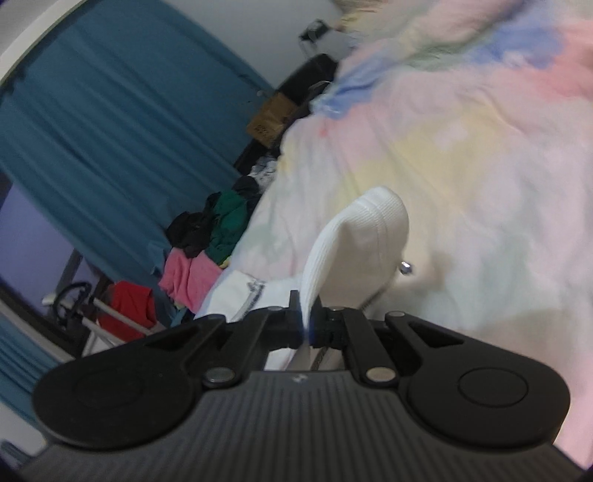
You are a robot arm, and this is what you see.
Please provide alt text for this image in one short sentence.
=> A robotic gripper grasps white fabric above a pastel bedspread.
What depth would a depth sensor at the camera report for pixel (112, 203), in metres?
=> 1.375 m
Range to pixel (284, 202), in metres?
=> 0.597 m
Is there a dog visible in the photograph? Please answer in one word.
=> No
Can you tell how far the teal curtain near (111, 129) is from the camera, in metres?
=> 1.367 m
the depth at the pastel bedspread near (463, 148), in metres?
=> 0.309 m
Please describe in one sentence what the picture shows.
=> A black two-fingered gripper is holding up part of a white cloth item on a bed with a pastel multicoloured cover, with a pile of clothes and blue curtains in the background.
